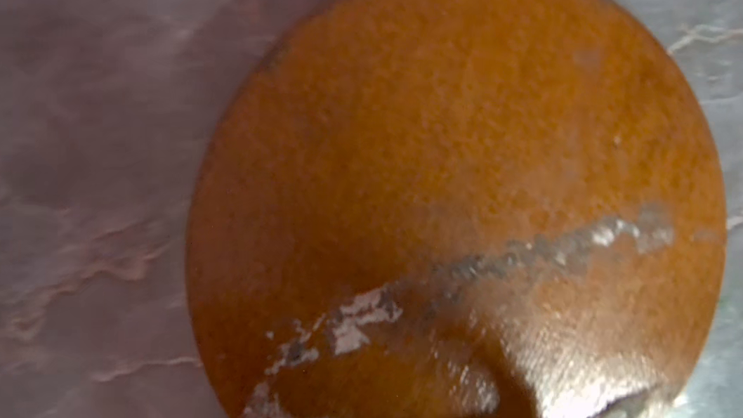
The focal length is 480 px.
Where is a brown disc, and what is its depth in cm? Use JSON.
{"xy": [454, 199], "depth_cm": 9.1}
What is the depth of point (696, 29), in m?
0.10
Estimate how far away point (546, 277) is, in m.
0.10
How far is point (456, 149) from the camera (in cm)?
9.0
